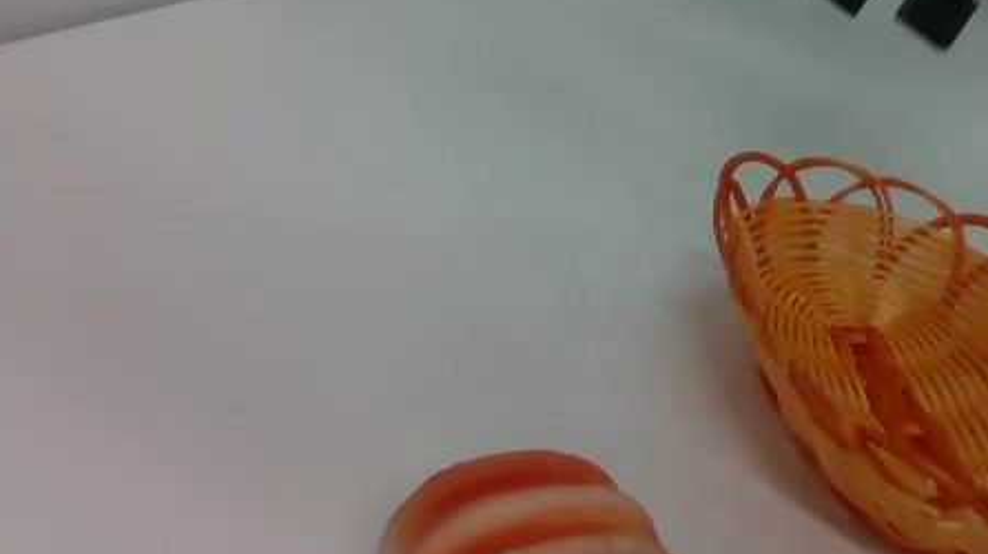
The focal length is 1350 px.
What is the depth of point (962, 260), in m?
0.42
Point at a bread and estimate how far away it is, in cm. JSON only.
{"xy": [537, 544], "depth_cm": 26.2}
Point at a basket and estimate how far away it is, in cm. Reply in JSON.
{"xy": [955, 386], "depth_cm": 39.0}
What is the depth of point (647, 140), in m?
0.54
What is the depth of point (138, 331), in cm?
35.7
